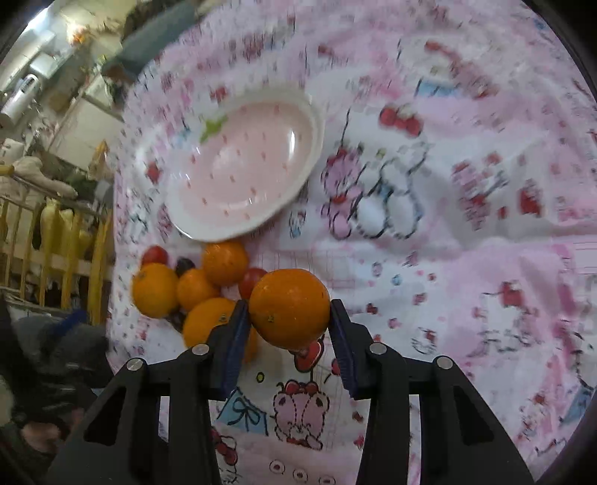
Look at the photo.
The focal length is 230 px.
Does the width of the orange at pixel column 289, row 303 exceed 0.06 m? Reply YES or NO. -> NO
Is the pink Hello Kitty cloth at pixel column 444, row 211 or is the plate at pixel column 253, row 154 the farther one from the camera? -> the plate
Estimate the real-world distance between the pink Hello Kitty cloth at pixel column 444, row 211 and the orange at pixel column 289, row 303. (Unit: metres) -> 0.134 m
